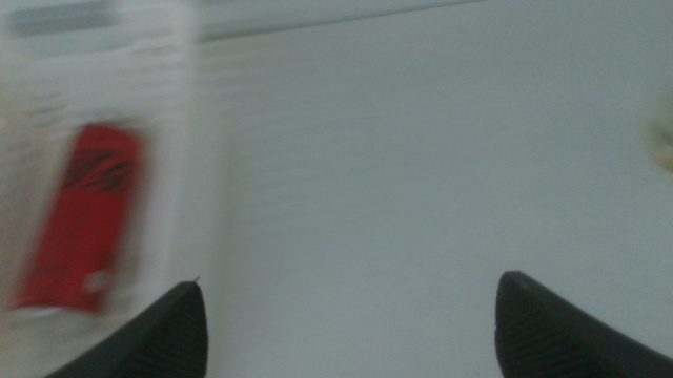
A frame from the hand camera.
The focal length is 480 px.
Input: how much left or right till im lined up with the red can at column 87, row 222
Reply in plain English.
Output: Relative to the jaws, the side-to-side position of the red can at column 87, row 222 is 185 mm to the left.
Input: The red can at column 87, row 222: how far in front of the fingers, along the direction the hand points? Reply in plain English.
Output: Only counting the approach direction, the red can at column 87, row 222 is forward of the fingertip plane by 218 mm.
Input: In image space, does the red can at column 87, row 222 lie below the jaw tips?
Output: No.
